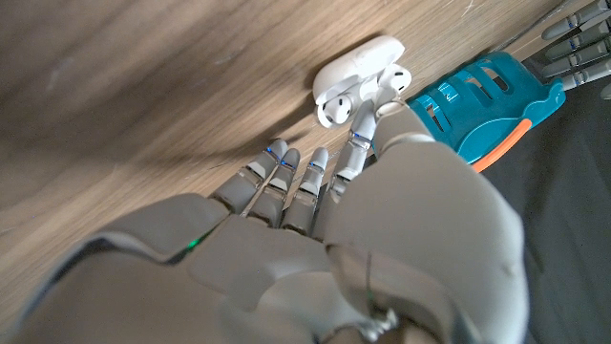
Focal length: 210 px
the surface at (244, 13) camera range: 7.7cm
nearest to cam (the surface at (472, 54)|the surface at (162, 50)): the surface at (162, 50)
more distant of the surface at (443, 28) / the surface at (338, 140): the surface at (338, 140)
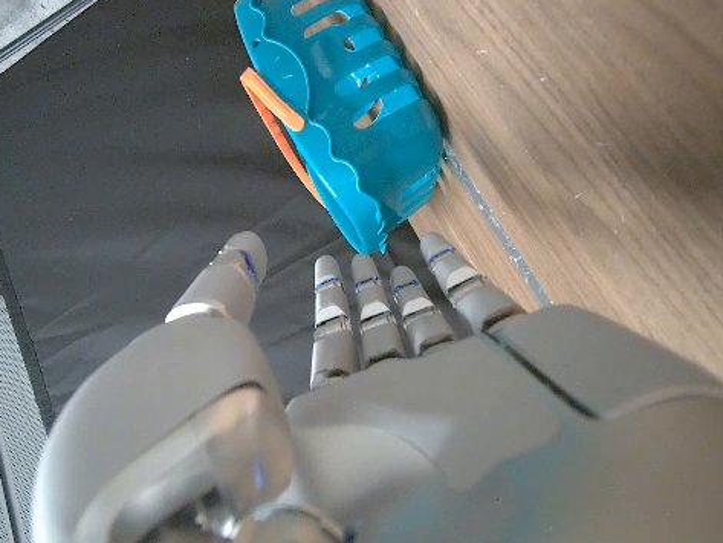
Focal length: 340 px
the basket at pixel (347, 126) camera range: 24.2cm
